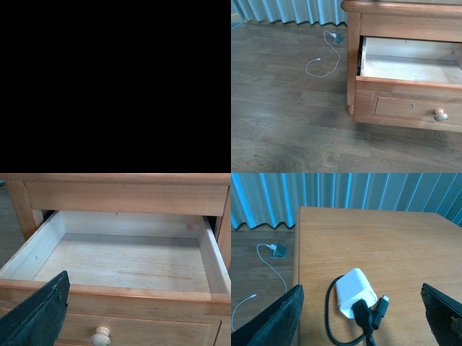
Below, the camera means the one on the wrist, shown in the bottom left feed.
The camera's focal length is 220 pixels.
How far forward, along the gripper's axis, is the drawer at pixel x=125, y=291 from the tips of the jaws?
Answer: 10.9cm
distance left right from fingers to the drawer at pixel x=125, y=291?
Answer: 2.1cm left
